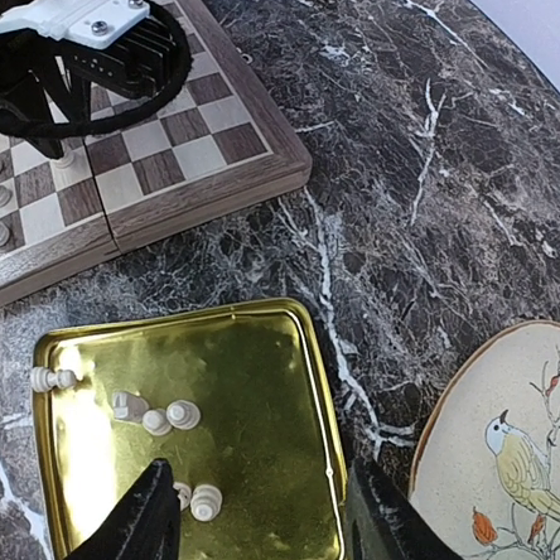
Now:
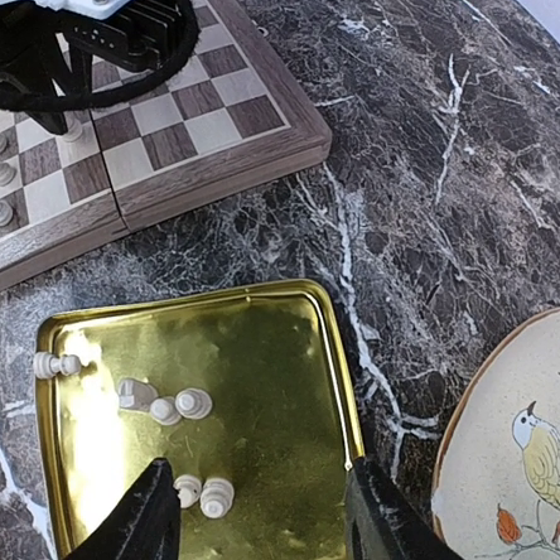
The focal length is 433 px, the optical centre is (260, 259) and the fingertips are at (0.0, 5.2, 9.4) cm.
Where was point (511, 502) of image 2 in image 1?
[486, 505]
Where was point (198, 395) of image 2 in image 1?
[188, 406]
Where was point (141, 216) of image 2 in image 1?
[132, 238]
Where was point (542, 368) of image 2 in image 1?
[514, 379]
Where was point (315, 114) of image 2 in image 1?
[296, 140]
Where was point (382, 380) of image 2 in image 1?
[360, 391]
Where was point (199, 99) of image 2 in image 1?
[187, 126]
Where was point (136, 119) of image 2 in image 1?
[127, 144]
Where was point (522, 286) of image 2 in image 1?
[494, 302]
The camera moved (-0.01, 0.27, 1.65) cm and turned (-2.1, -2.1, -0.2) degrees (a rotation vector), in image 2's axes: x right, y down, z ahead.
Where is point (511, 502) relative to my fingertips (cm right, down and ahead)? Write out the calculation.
In image 1: (486, 505)
Lens distortion: too large to triangulate
Depth ≈ 19.7 cm
Right of the camera ≈ 14.7 cm
Down from the camera ≈ 14.3 cm
From the fingertips = (right, down, depth) - fingertips = (14.7, 14.3, 19.7) - (0.0, 5.2, 9.4) = (14.7, 9.1, 10.3) cm
Between the fingers? no
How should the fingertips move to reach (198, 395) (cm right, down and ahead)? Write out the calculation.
In image 1: (188, 406)
Lens distortion: small
Corrected for the turn = (188, 406) rotated by (2.1, 2.1, 0.2) degrees = (204, 388)
Shift in y = 388 - 395 = -7 px, too small to triangulate
Depth ≈ 20.2 cm
Right of the camera ≈ -3.0 cm
Down from the camera ≈ 6.6 cm
From the fingertips = (right, down, depth) - fingertips = (-3.0, 6.6, 20.2) - (0.0, 5.2, 9.4) = (-3.0, 1.4, 10.8) cm
Between the fingers? no
